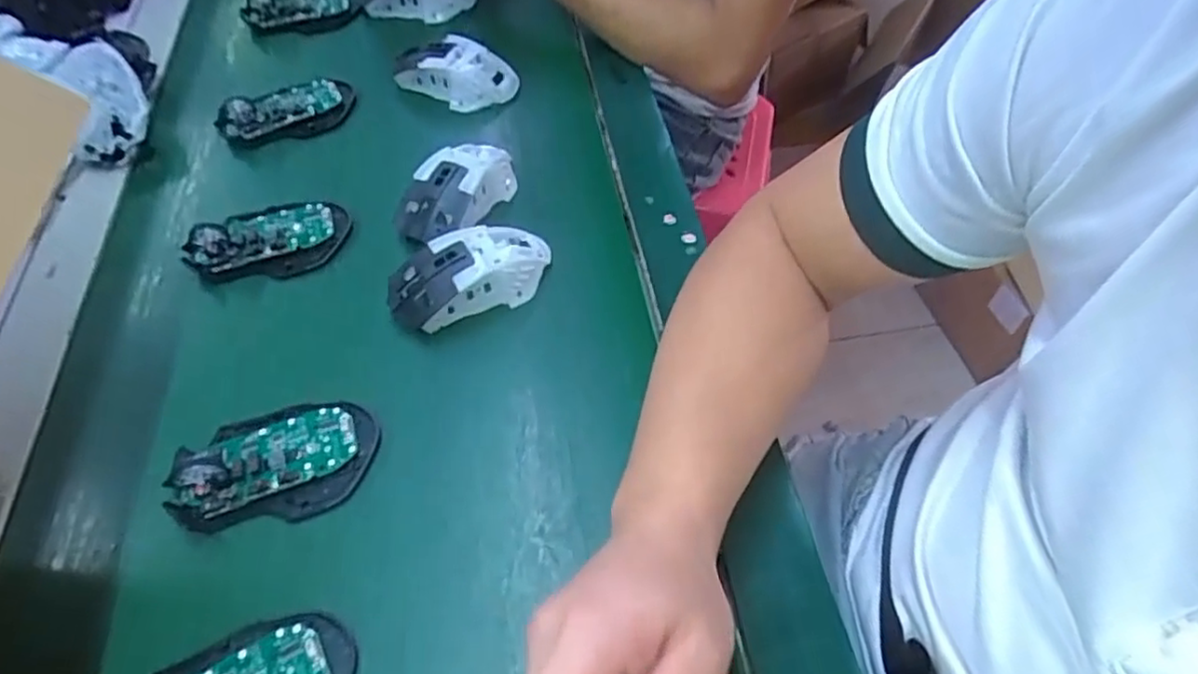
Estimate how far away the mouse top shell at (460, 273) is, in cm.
47.9
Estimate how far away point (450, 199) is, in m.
0.509
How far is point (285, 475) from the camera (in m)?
0.399
